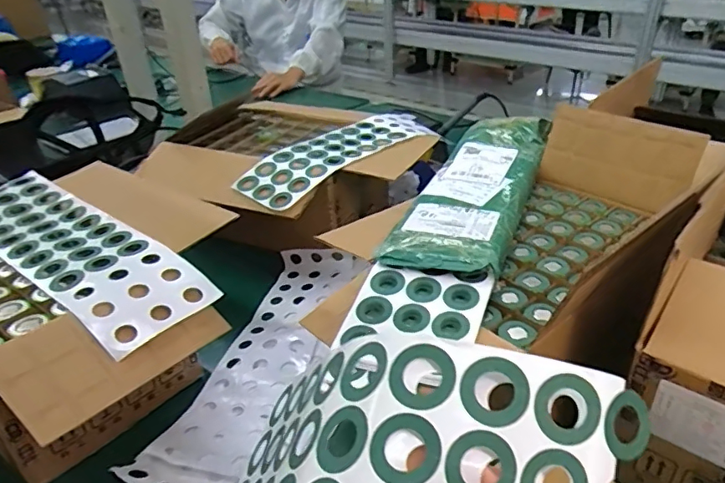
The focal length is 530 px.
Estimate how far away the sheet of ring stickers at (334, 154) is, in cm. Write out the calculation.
Endpoints: (244, 196), (415, 120)
Physical span ≈ 28.8 cm
Span in pixels = √((415 - 244)² + (196 - 120)²) = 187 px
Depth = focal length × physical span / span in pixels = 530 × 28.8 / 187 = 81.6 cm
